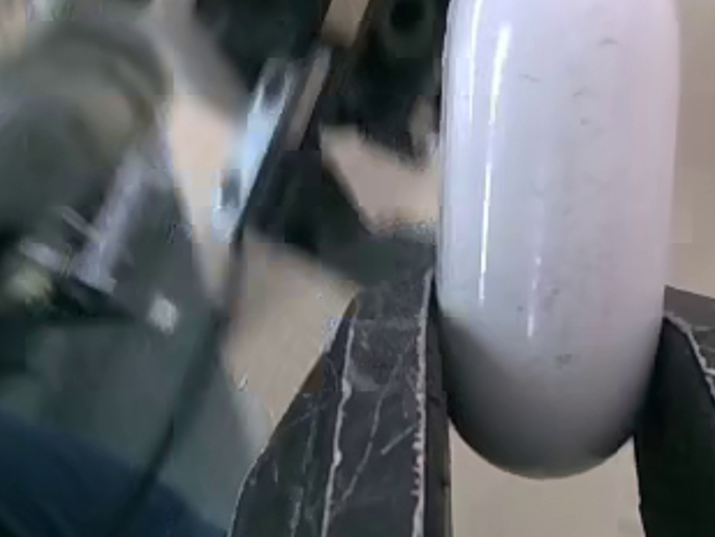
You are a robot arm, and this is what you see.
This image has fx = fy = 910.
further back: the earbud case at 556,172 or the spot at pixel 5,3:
the spot at pixel 5,3
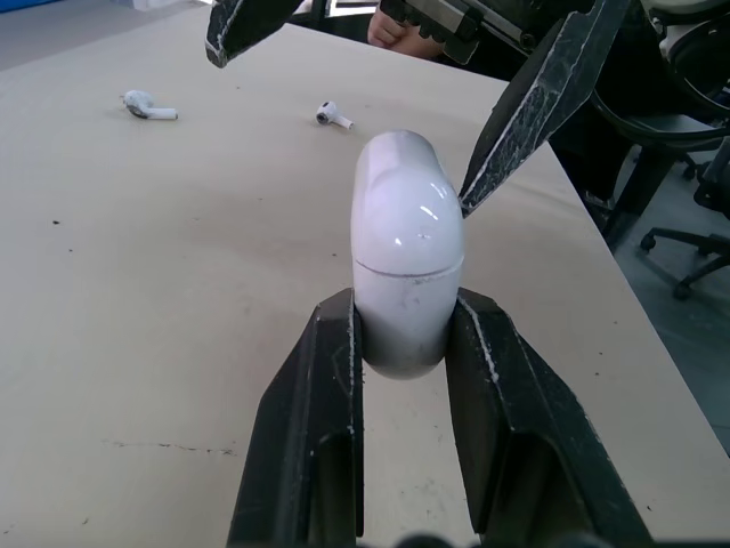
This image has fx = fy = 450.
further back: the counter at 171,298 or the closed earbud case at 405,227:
the counter
